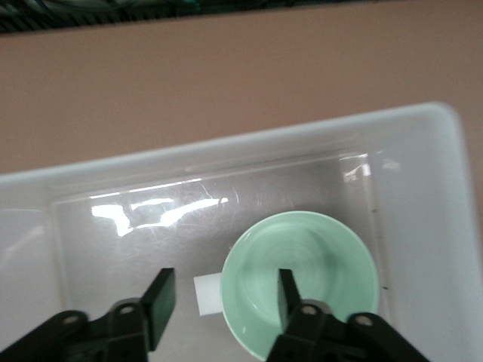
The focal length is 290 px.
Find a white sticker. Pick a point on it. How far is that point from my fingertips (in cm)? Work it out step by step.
Where the fingertips would meet: at (225, 294), depth ≈ 16.4 cm
White sticker: at (205, 295), depth ≈ 26.4 cm
Ahead = object depth - fingertip depth = 26.4 - 16.4 = 10.0 cm
Right of the fingertips ≈ -2.4 cm
Down from the fingertips ≈ 3.8 cm
Total distance = sqrt(ahead^2 + right^2 + down^2) = sqrt(10.0^2 + (-2.4)^2 + 3.8^2) = 11.0 cm
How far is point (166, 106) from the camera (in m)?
0.265
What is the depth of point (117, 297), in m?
0.263
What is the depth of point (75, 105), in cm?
26.5
